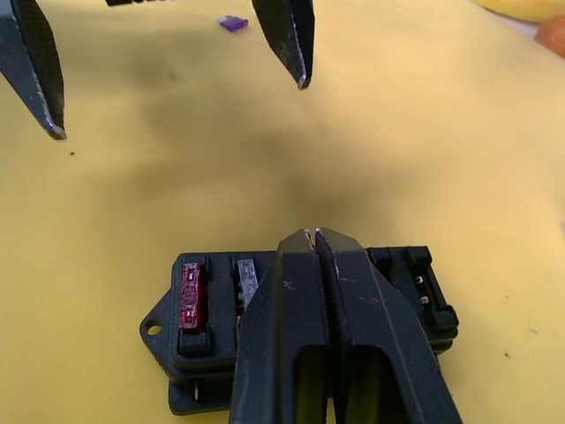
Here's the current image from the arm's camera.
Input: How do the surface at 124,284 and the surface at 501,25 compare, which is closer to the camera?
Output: The surface at 124,284.
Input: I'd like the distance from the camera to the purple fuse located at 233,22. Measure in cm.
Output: 24.5 cm.
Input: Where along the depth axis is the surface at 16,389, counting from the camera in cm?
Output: 9.7 cm.
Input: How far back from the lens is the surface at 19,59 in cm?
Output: 9.1 cm.
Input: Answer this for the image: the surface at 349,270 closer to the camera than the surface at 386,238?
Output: Yep.
